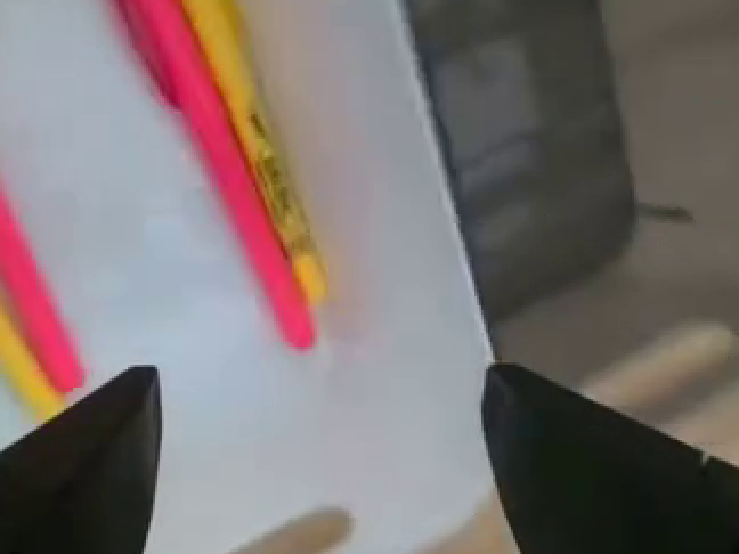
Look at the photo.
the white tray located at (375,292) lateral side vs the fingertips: right
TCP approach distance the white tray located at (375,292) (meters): 0.093
